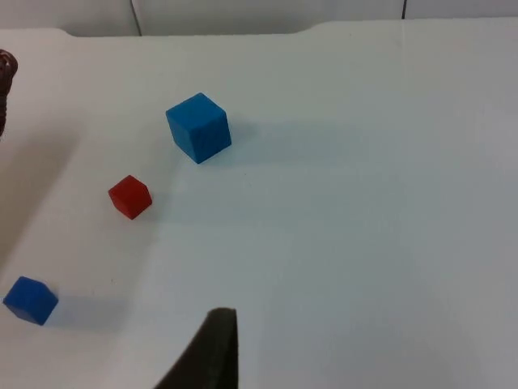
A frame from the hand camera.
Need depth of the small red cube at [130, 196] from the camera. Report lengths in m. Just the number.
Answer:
0.501
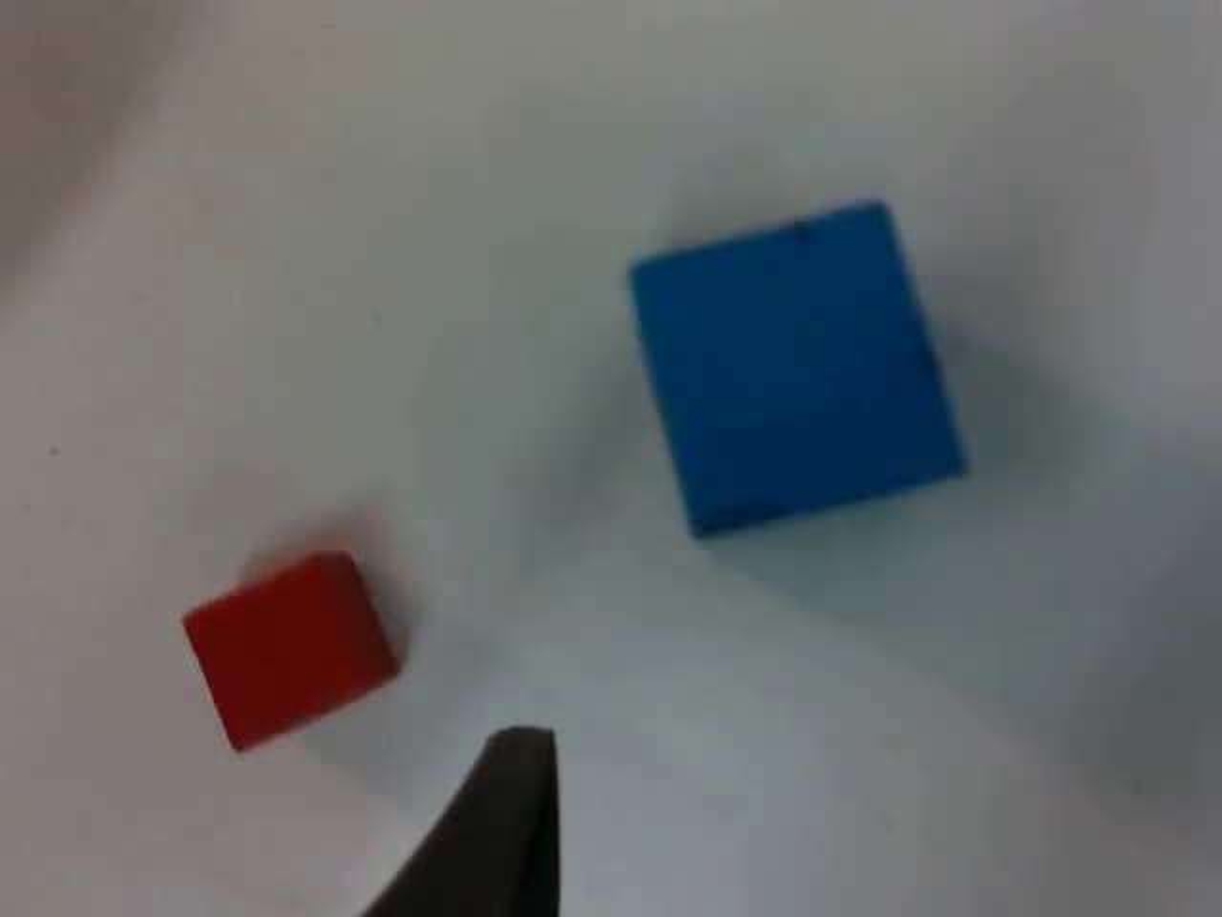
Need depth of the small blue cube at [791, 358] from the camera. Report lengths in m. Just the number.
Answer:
0.207
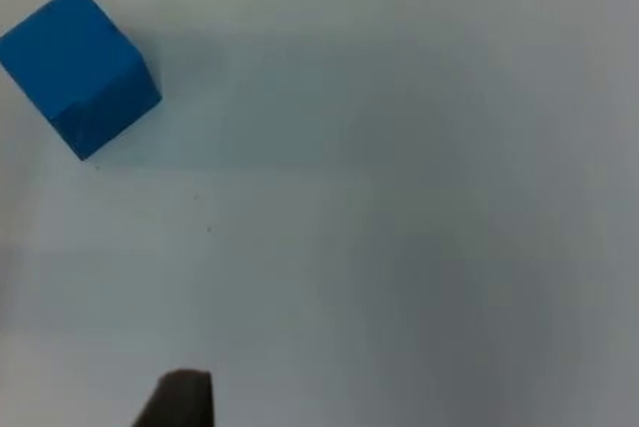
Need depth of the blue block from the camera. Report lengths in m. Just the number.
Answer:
0.388
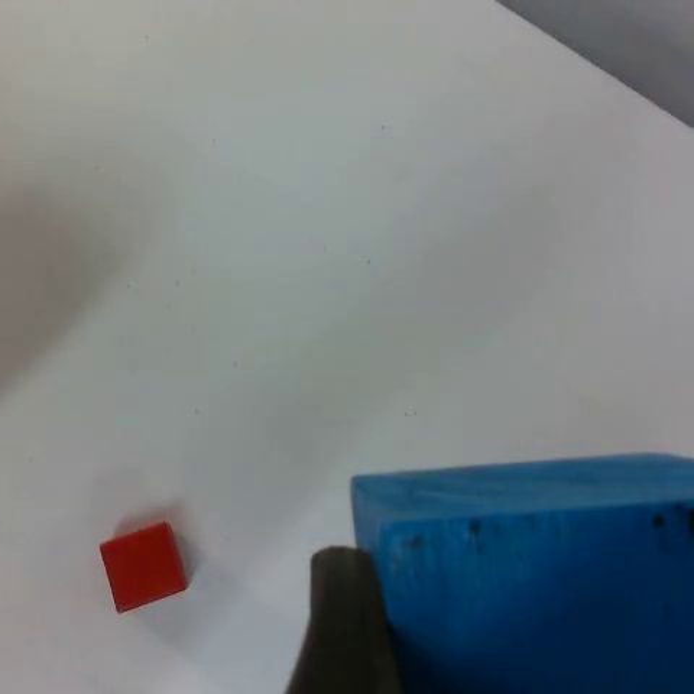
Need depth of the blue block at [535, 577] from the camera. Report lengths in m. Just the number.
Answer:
0.098
